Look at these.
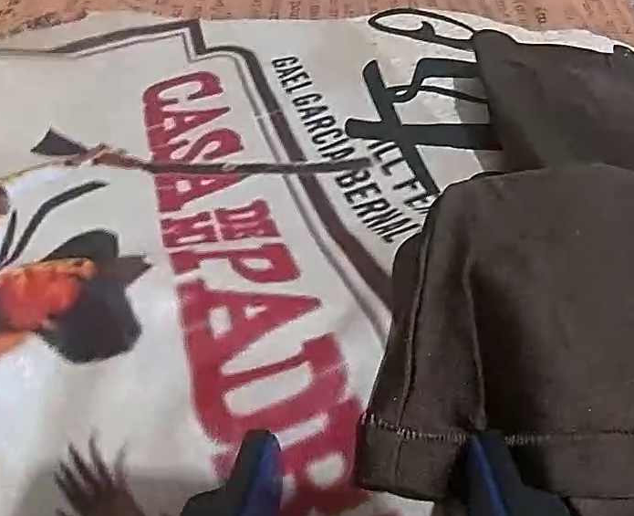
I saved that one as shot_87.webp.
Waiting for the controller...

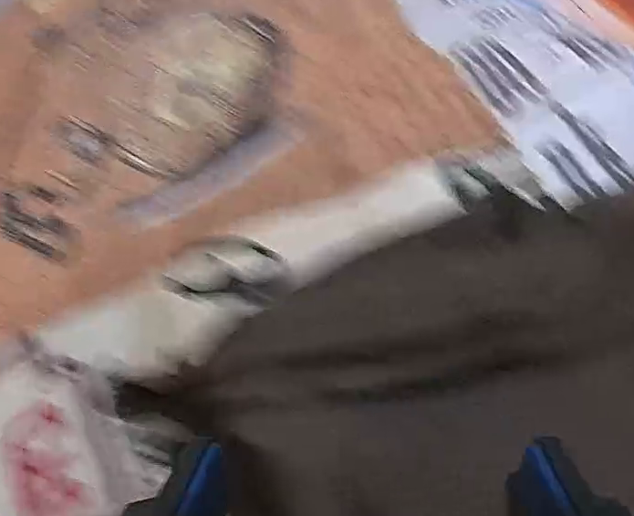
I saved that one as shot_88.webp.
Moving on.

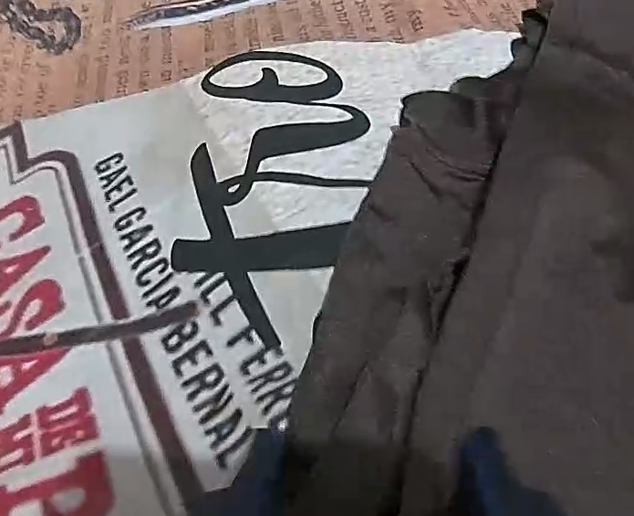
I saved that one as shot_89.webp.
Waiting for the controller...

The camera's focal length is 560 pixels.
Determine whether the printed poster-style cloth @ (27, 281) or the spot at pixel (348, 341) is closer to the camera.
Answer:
The spot at pixel (348, 341)
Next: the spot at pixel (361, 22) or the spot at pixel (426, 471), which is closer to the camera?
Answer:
The spot at pixel (426, 471)
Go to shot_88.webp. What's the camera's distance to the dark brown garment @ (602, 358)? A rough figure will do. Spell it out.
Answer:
One hundred fifty-six millimetres
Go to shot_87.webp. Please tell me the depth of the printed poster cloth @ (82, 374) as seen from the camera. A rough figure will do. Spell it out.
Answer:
One hundred thirty-two millimetres
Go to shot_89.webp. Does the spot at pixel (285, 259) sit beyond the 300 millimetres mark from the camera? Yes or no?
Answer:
No
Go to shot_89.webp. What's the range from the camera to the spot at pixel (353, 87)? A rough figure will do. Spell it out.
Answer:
Two hundred fourteen millimetres
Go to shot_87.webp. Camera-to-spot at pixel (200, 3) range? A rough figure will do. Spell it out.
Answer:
Two hundred ninety-three millimetres
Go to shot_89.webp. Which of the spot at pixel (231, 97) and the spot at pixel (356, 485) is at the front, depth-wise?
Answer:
The spot at pixel (356, 485)
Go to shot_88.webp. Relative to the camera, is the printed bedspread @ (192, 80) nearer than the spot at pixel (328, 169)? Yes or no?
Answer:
No
